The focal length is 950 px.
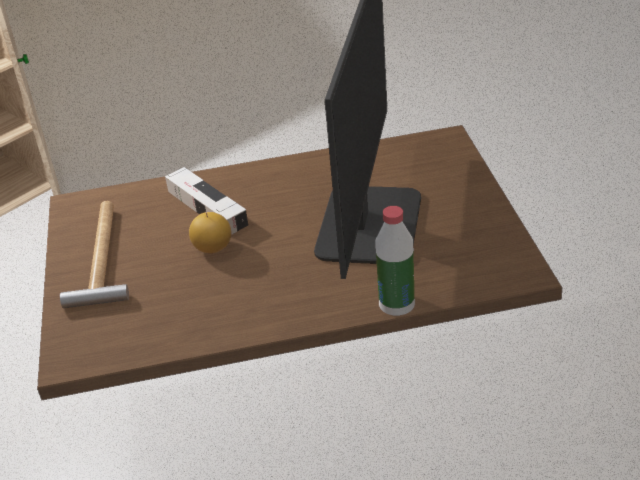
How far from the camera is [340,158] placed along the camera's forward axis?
1.362m

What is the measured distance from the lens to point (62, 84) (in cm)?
363.0

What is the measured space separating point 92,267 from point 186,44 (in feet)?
7.653

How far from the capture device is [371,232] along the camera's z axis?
1676 mm

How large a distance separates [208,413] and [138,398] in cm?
18.7

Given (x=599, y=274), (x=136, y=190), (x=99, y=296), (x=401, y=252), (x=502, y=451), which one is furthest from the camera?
(x=599, y=274)

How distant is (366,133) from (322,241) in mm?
210

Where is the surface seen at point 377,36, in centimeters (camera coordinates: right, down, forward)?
(10.1, -35.8, 166.6)

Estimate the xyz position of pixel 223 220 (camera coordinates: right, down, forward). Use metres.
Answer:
(-0.169, -0.034, 1.658)

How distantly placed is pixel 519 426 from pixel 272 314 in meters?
0.841

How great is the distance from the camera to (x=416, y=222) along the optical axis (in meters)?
1.691

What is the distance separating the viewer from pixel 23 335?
251.0 cm

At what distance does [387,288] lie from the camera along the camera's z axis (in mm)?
1486

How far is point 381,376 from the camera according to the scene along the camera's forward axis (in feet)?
7.496

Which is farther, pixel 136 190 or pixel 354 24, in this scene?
pixel 136 190

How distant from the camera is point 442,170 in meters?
1.829

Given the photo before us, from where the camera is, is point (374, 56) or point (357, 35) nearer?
point (357, 35)
